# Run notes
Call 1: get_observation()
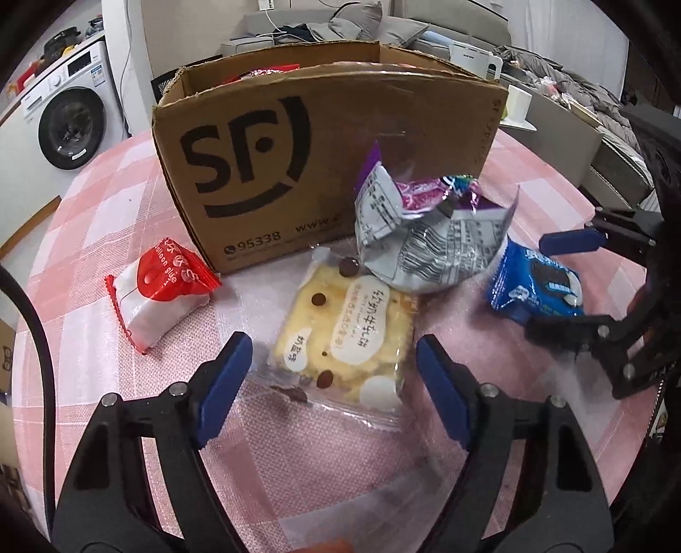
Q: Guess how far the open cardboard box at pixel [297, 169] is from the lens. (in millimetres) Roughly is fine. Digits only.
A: 115
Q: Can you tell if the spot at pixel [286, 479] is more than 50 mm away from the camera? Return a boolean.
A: true
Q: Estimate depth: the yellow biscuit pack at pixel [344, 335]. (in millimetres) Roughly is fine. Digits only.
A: 107
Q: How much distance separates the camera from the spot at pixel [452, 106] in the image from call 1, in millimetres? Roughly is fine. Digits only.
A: 106
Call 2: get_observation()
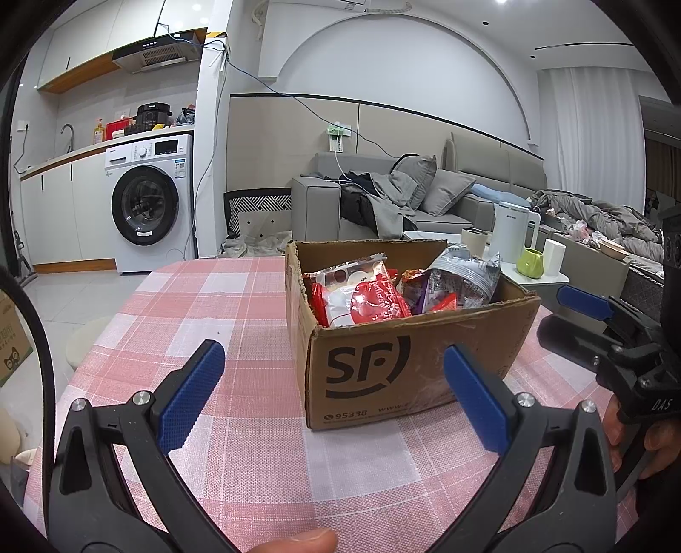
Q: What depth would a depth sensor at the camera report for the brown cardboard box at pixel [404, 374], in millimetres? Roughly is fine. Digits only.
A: 205
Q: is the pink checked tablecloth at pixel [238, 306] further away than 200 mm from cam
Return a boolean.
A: true
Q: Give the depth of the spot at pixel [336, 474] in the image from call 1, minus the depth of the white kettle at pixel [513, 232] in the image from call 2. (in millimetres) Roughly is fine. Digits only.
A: -947
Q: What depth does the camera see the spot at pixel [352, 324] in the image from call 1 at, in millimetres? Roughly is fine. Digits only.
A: 110
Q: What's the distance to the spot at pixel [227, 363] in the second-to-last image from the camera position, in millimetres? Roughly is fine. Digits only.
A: 81
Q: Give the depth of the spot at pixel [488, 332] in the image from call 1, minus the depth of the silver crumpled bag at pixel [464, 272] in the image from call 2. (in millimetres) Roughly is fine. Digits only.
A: -115
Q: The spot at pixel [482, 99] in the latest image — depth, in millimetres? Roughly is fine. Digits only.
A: 2359
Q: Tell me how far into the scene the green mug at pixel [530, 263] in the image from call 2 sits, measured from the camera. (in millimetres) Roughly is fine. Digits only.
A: 901
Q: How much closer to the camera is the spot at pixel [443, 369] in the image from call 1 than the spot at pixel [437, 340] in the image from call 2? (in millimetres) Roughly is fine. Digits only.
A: 114
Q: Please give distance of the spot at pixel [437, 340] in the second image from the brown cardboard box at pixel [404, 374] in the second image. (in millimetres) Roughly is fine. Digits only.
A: 42
